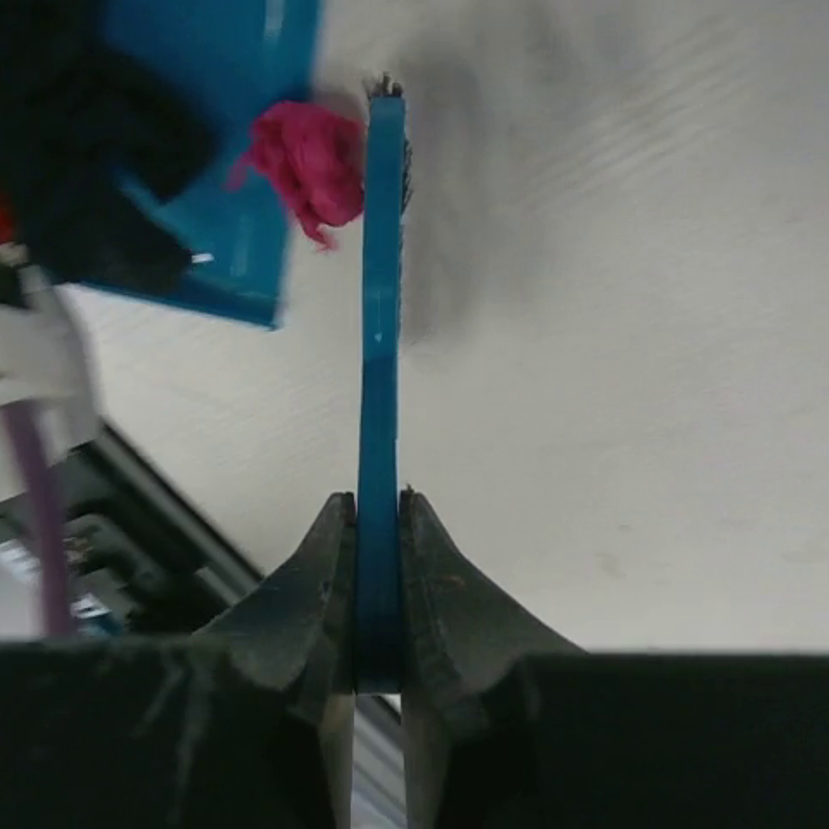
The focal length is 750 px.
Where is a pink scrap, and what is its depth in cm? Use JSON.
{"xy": [306, 151], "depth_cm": 22.2}
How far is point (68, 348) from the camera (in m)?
0.158
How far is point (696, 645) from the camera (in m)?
0.346
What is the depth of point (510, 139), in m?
0.221
